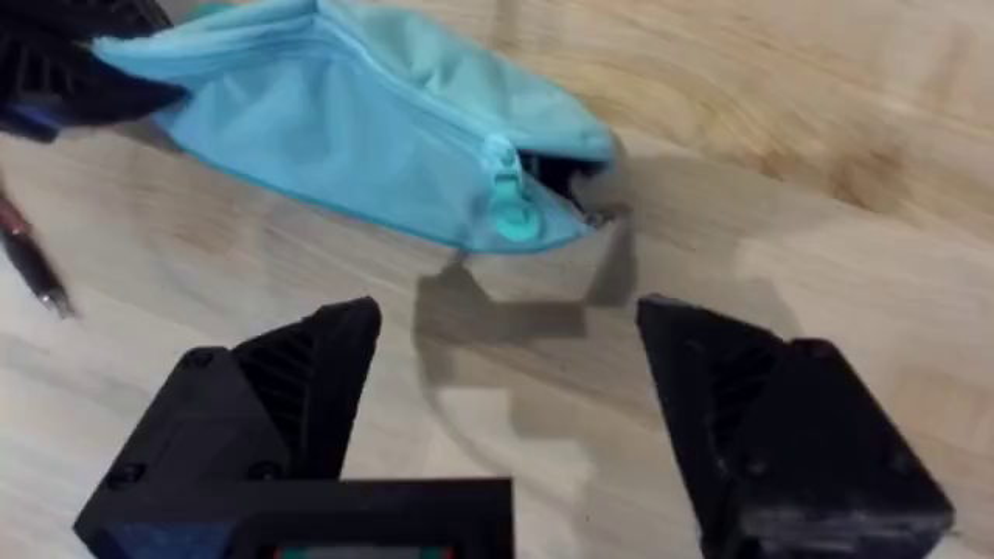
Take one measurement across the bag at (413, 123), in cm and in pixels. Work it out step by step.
True size: about 17.3 cm
Endpoints: (147, 37), (571, 175)
Size in the image = sqrt((571 - 147)^2 + (175 - 37)^2) = 446 px
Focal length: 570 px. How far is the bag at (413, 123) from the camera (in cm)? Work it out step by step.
Distance from the camera = focal length * true size / size in the image = 570 * 17.3 / 446 = 22.1 cm
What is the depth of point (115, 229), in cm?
32.3
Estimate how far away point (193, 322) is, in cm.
32.3
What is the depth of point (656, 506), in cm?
30.0
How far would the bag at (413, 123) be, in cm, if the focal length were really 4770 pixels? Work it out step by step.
Distance from the camera = focal length * true size / size in the image = 4770 * 17.3 / 446 = 185.0 cm
